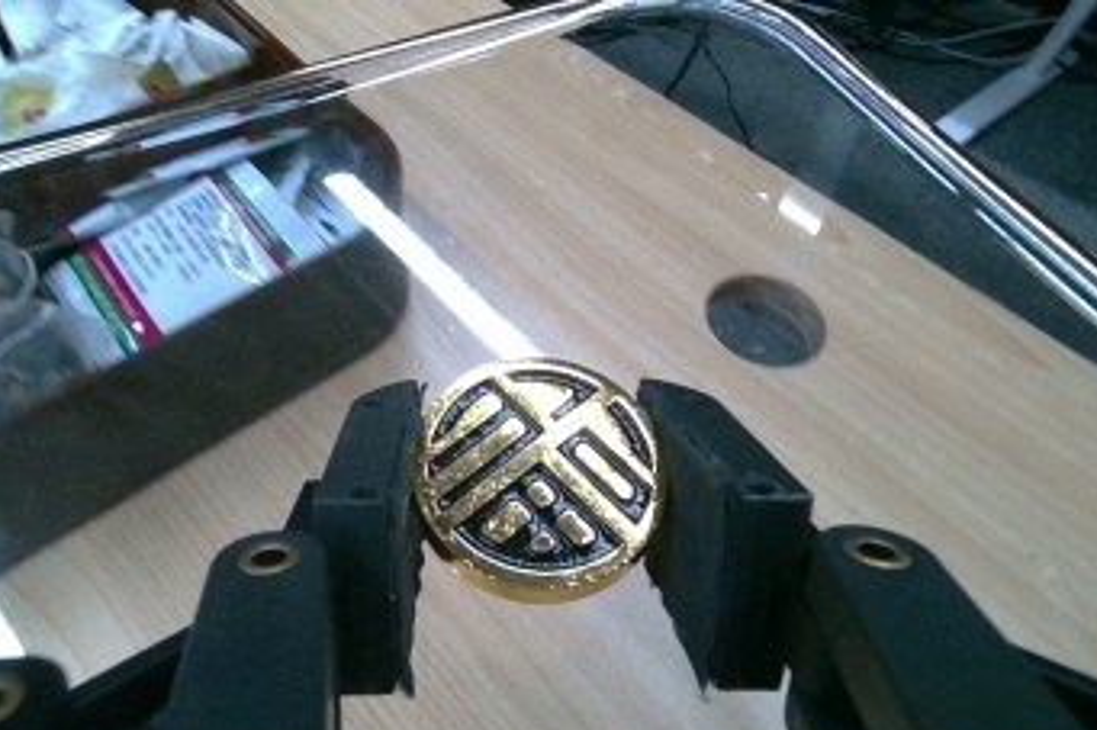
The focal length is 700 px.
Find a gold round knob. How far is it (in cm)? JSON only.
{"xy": [538, 490], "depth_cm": 8.9}
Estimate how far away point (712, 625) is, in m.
0.075
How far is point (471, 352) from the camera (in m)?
0.281
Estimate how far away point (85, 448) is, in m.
0.211
